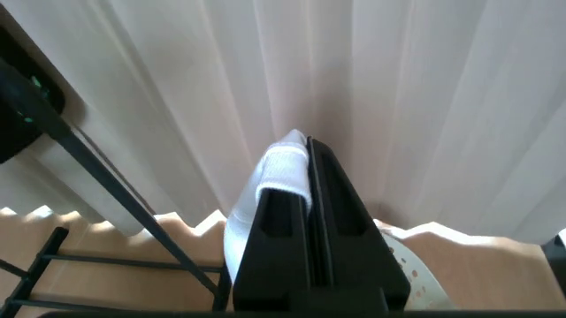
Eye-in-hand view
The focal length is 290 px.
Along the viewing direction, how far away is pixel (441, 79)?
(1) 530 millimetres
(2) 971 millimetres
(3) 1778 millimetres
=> 1
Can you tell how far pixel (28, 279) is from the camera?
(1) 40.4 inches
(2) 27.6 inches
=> 1
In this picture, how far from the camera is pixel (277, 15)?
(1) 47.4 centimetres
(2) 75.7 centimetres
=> 1
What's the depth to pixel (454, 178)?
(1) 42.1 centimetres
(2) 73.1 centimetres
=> 2
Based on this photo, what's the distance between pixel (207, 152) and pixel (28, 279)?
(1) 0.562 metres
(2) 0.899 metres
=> 2
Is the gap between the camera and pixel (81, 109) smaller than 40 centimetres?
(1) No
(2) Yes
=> 1
